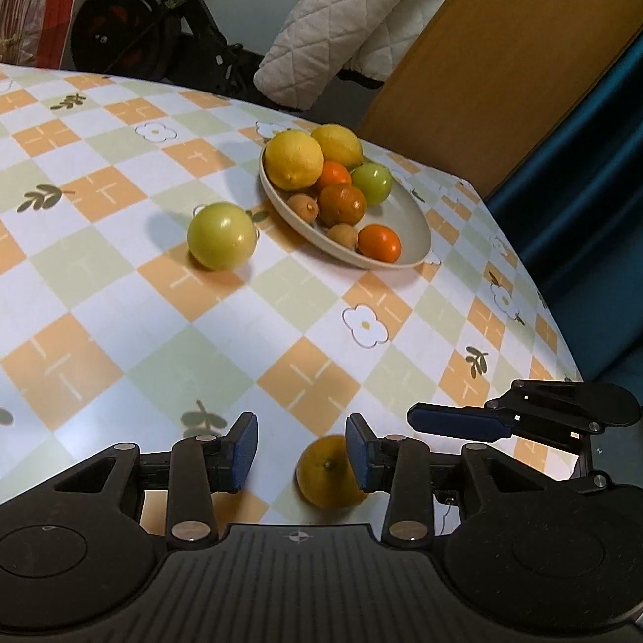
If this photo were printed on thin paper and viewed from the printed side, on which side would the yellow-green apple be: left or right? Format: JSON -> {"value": "left"}
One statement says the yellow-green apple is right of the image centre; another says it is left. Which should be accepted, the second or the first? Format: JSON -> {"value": "the second"}
